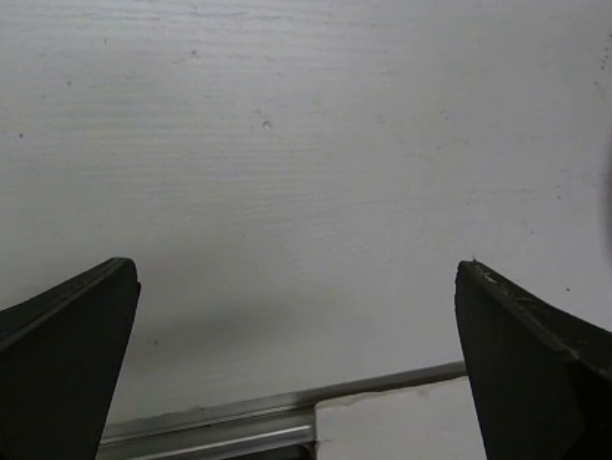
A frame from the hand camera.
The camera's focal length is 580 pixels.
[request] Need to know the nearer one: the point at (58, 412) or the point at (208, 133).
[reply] The point at (58, 412)
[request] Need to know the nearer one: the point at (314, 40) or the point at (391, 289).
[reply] The point at (314, 40)
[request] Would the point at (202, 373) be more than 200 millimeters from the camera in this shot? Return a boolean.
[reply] True
